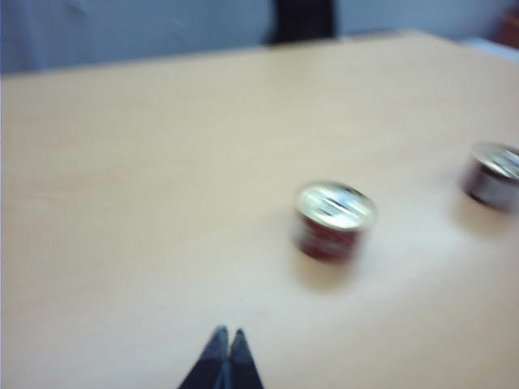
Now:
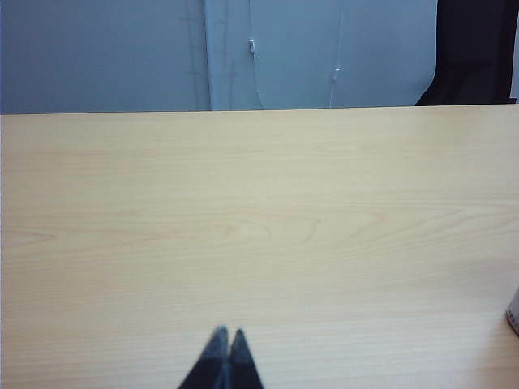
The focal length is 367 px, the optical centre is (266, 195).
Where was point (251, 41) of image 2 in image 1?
out of view
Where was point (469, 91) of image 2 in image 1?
[297, 32]
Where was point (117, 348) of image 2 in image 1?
out of view
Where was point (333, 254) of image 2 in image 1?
[138, 213]
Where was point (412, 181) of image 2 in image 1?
[226, 123]
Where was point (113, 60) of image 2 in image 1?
out of view
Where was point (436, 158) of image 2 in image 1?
[250, 98]
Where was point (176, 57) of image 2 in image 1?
out of view
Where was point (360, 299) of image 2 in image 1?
[163, 253]
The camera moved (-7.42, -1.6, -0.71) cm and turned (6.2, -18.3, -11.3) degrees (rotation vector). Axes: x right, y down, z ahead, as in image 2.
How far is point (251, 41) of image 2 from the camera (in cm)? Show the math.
Match in image 1: out of view, so can't triangulate
Depth by eye ~ 177.7 cm
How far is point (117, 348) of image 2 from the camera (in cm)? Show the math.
Match in image 1: out of view, so can't triangulate
Depth by eye ~ 26.2 cm
